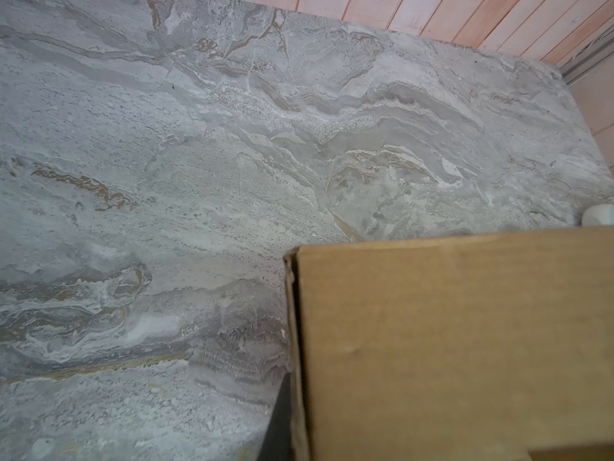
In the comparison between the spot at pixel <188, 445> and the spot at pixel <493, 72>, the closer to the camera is the spot at pixel <188, 445>.
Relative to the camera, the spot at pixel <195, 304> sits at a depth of eight inches.
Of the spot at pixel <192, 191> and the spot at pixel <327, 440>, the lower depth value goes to the spot at pixel <327, 440>.
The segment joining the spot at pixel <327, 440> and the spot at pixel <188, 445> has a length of seven inches.
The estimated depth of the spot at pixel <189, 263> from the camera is eight inches.
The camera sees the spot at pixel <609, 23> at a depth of twenty inches.
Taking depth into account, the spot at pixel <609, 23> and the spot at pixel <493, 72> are ten inches apart.
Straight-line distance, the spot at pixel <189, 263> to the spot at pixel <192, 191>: two inches.
